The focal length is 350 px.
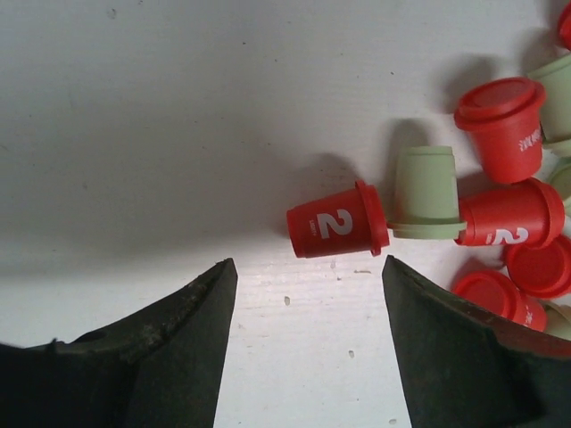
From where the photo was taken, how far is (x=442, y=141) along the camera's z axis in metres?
0.18

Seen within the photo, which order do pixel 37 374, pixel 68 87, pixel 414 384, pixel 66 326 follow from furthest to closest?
pixel 66 326, pixel 68 87, pixel 414 384, pixel 37 374

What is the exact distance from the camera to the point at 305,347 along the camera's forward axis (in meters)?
0.20

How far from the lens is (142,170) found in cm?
16.5

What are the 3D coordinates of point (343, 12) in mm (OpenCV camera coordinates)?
(26, -93, 159)

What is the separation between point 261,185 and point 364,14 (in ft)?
0.30

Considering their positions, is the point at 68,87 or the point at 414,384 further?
the point at 68,87

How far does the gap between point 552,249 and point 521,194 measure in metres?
0.04

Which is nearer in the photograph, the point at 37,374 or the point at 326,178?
the point at 37,374

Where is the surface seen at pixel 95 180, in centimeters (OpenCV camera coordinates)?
(-9.0, -1.7, 16.4)

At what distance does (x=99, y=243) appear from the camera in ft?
0.56

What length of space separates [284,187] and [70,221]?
0.344ft

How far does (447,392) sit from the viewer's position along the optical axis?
0.270 ft

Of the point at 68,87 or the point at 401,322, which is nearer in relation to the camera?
the point at 401,322

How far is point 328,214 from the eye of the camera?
0.516 ft

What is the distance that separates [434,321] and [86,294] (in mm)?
166

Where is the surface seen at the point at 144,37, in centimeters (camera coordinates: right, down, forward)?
(-6.2, -7.8, 15.1)

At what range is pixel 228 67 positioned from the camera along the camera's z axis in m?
0.16

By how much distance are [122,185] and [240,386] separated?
0.13 metres

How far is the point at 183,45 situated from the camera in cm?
15.4

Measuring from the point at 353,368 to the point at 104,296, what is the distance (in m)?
0.15

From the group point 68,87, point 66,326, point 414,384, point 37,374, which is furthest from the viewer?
point 66,326

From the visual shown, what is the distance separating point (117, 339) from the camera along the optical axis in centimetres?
7.3
